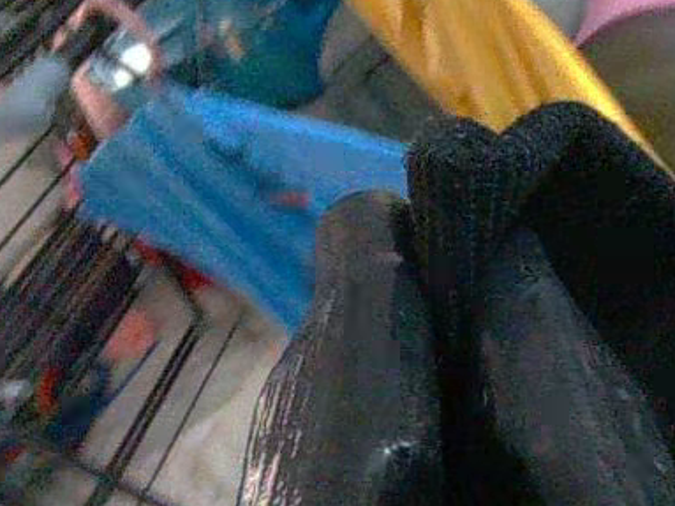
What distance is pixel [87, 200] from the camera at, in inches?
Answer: 24.4 inches
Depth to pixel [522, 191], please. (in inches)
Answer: 2.9 inches
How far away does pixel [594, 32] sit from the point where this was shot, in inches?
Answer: 32.0 inches
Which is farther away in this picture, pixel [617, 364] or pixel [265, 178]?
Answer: pixel [265, 178]
